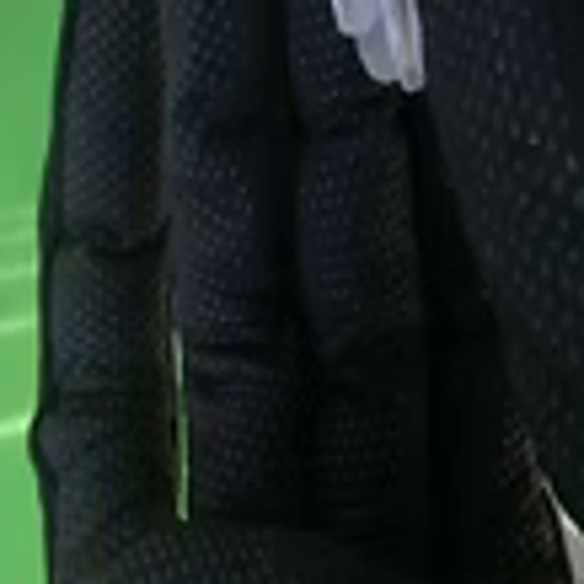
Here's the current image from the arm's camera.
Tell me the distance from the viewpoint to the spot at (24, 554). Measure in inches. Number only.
49
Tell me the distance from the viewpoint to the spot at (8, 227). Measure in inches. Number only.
46
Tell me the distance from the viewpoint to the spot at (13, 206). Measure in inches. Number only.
46
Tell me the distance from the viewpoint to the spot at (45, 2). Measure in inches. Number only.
45
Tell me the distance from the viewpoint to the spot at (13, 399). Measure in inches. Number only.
47
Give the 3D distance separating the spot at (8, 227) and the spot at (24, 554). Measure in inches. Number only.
15
